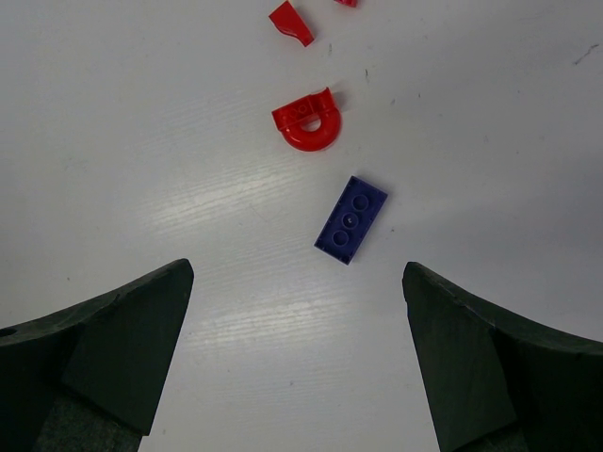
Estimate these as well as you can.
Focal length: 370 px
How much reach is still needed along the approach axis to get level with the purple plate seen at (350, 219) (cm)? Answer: 11.1 cm along the approach axis.
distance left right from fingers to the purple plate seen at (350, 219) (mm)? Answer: Just about 38 mm to the right.
